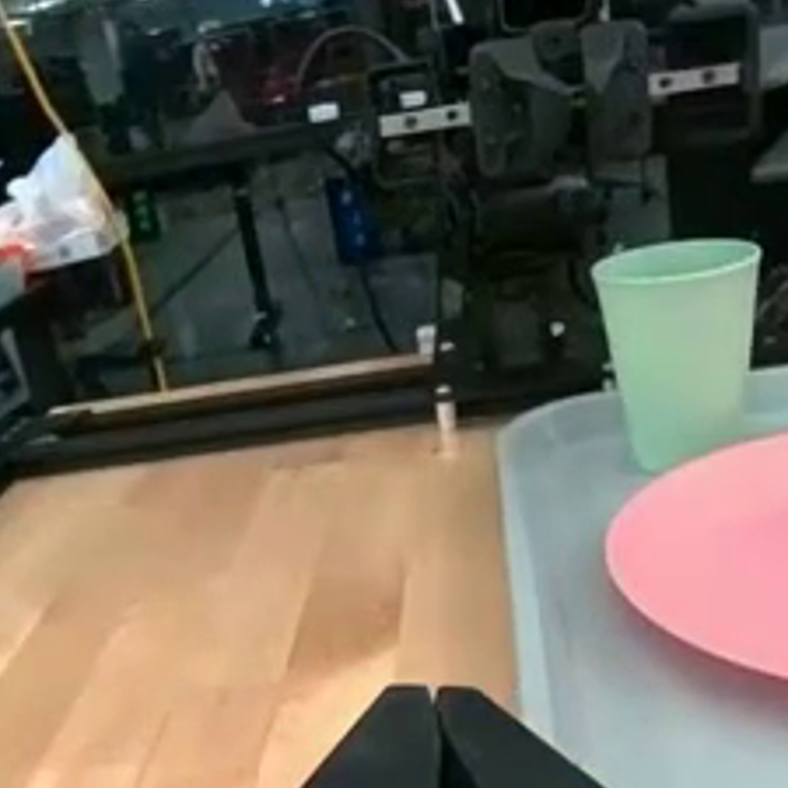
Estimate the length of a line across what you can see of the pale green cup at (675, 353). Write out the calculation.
Physical size: about 6.7 cm
Opposite edges: (616, 367), (752, 336)
Apparent size = sqrt((752 - 616)^2 + (367 - 336)^2) = 139 px
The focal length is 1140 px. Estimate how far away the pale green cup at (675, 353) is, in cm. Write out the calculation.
Distance = focal length * physical size / apparent size = 1140 * 6.7 / 139 = 54.9 cm
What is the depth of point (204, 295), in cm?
353.6
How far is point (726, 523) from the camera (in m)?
0.51
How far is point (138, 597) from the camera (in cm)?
58.6
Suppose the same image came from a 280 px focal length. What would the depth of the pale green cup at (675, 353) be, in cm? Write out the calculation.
Distance = focal length * physical size / apparent size = 280 * 6.7 / 139 = 13.5 cm
